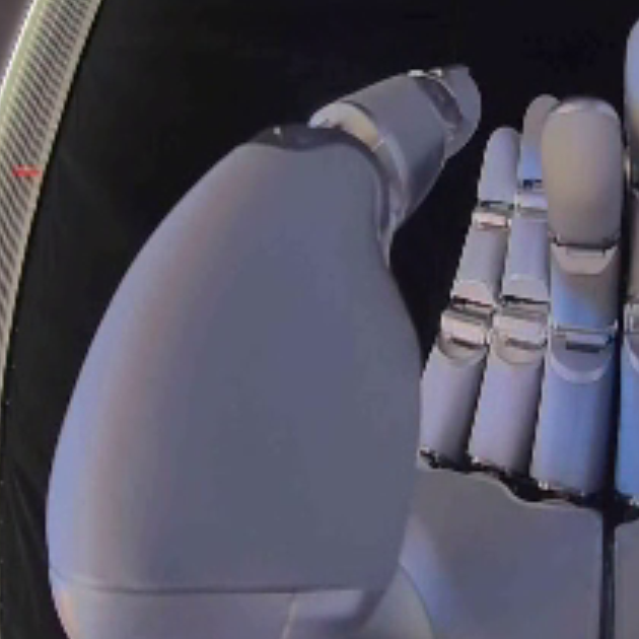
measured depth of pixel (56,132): 1191 mm
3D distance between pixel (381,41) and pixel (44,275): 1121 mm
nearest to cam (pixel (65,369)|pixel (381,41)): pixel (381,41)
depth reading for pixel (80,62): 1168 mm
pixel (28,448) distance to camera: 1142 mm
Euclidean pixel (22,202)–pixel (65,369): 510 mm
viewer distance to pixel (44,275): 1137 mm
